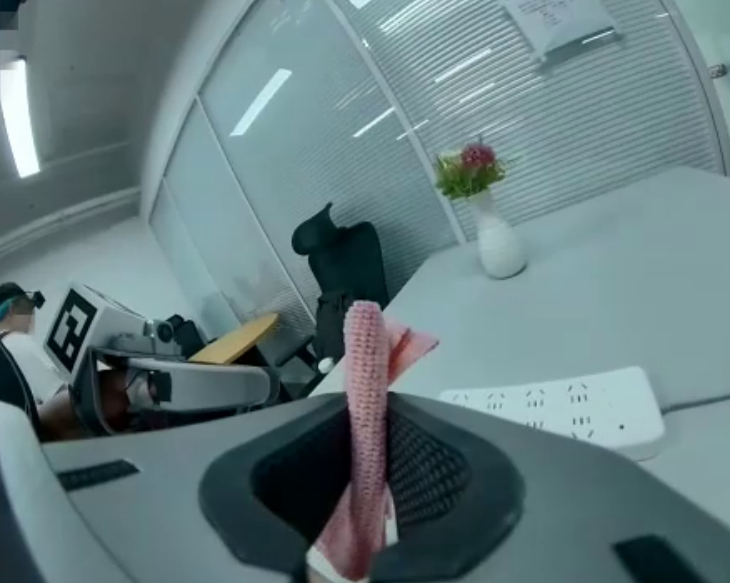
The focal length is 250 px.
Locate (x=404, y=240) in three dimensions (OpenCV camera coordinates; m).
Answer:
(0.179, -0.232, 1.122)

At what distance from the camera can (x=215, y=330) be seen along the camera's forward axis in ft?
9.408

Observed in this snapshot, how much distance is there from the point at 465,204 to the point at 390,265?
0.461m

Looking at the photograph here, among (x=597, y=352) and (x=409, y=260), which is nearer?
(x=597, y=352)

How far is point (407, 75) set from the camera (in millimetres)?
766

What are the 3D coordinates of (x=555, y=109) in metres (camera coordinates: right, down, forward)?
(0.643, -0.602, 0.592)

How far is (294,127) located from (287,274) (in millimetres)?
900

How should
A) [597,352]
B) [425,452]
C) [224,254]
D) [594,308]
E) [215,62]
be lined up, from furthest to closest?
[224,254]
[215,62]
[594,308]
[597,352]
[425,452]

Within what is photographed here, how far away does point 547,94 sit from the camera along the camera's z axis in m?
0.582

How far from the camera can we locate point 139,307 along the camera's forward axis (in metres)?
2.573

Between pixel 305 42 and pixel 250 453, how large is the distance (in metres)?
1.447

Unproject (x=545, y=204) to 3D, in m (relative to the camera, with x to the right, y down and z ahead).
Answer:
(0.649, -0.305, 0.750)

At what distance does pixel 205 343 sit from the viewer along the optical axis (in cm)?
305.0

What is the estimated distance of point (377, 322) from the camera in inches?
3.92

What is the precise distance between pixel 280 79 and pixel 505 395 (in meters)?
1.511

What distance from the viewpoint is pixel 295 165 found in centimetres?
120.3

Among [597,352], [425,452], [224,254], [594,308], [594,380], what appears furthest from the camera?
[224,254]

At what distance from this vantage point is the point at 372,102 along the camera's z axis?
0.875 m

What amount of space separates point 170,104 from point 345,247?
2038mm

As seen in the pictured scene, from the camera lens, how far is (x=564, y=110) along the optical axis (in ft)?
1.904

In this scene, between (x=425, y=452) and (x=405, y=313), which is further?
(x=405, y=313)

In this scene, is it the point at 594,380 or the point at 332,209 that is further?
the point at 332,209

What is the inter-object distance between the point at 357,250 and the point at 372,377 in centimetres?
101.4
